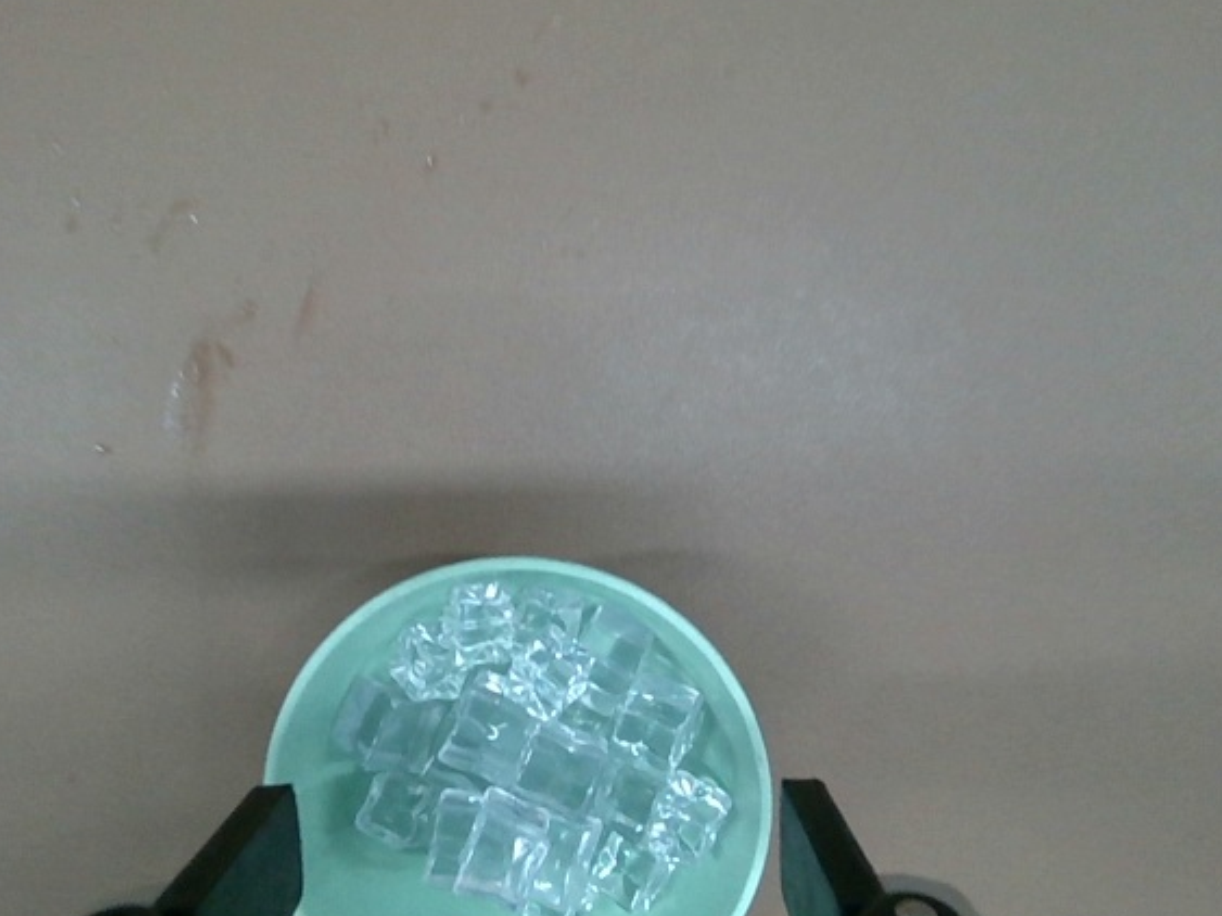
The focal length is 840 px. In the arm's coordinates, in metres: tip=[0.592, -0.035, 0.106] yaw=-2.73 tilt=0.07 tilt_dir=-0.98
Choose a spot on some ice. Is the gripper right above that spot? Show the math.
Ice: at (530, 771)
Where the gripper would land: (559, 685)
Gap right in the picture ≈ -0.010 m
Gap up in the picture ≈ -0.027 m
Picture right, in the arm's axes = (cos(yaw), sin(yaw)) = (cos(-2.73), sin(-2.73)) = (-0.916, -0.400)
Picture up, in the arm's axes = (-sin(yaw), cos(yaw)) = (0.400, -0.916)
Move = gap right × picture right + gap up × picture up = -0.010 × (-0.916, -0.400) + (-0.027) × (0.400, -0.916) = (-0.002, 0.029) m
New position = tip + move = (0.592, -0.035) + (-0.002, 0.029) = (0.590, -0.006) m
Distance to move = √((-0.002)² + 0.029²) = 0.029 m
Lined up (within 0.02 m)? 0.029 ≥ 0.02, so no
